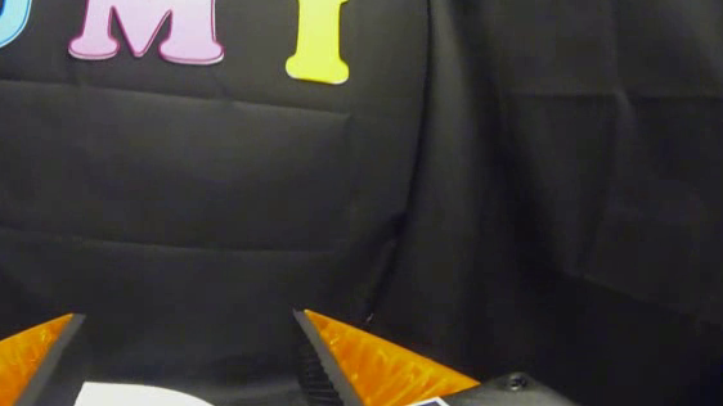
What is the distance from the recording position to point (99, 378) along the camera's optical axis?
0.88 metres

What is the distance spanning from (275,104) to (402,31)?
1.385 ft

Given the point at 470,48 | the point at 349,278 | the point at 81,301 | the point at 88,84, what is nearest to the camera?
the point at 88,84

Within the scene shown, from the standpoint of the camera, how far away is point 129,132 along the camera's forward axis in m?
0.76

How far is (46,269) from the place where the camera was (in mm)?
743

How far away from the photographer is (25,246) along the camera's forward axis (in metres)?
0.71

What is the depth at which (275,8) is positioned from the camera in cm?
85.4

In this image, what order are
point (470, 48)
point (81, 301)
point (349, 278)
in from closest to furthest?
point (81, 301) < point (470, 48) < point (349, 278)

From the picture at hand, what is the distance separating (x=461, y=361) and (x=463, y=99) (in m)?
0.73

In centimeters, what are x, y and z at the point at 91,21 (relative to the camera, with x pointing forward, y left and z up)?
(67.1, 56.0, 45.3)

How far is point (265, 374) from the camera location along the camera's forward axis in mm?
1073

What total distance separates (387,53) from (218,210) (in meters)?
0.61

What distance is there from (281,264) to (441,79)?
2.152 feet

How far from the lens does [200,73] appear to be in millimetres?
803

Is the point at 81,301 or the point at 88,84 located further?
the point at 81,301

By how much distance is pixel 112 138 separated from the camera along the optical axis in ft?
2.45

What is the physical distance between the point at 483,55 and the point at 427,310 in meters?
0.71

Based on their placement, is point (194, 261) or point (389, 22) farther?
point (389, 22)

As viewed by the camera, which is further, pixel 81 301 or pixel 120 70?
pixel 81 301

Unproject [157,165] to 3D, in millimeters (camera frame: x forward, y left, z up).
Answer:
(802, 431, 88)

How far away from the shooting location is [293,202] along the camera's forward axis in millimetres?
959

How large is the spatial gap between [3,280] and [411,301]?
1.02m

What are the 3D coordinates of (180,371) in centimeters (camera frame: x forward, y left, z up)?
(96.2, 42.6, -54.7)
